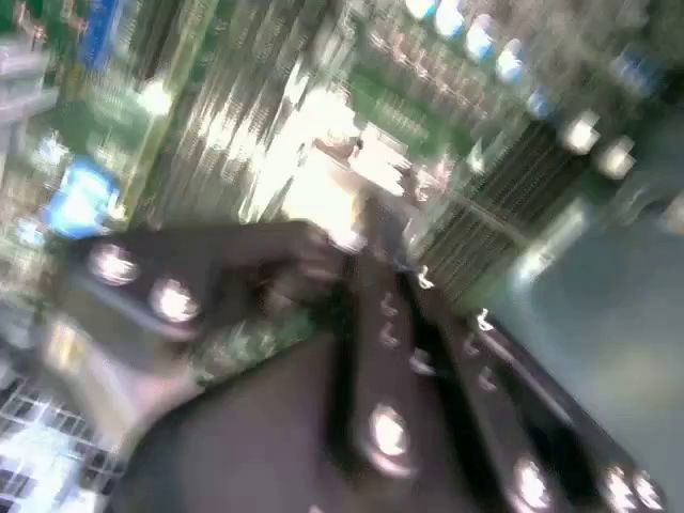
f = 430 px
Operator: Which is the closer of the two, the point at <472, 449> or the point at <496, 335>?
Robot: the point at <472, 449>
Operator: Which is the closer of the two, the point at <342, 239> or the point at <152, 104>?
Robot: the point at <342, 239>
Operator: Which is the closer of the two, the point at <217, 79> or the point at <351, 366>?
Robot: the point at <351, 366>
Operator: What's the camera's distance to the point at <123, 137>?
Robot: 0.189 metres
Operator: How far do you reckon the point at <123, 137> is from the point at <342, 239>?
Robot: 0.125 metres
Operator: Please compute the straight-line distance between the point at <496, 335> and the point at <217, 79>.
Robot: 0.146 metres
